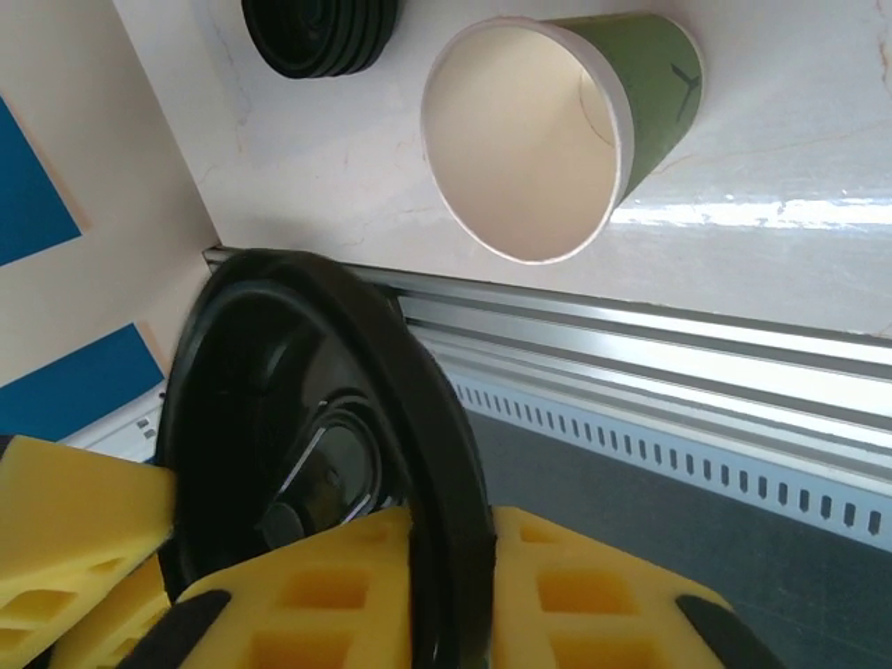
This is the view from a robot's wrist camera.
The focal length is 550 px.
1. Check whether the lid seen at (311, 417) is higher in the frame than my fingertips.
Yes.
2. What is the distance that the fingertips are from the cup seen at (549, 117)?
23.0 centimetres.
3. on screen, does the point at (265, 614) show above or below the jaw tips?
Below.
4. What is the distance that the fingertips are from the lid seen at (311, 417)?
4.4 centimetres.
